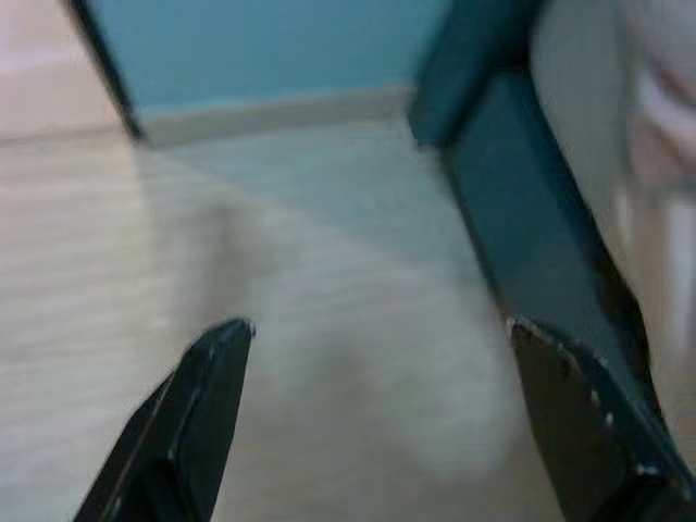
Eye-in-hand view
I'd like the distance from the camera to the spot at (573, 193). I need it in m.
Depth: 0.499 metres.

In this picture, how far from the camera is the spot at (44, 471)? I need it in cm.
The spot at (44, 471) sits about 50.1 centimetres away.

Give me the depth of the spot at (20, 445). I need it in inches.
Maybe 20.0 inches.

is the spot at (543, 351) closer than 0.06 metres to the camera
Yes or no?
No

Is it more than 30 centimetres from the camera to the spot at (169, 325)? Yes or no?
Yes

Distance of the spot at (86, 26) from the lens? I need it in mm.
The camera is 504 millimetres from the spot at (86, 26).

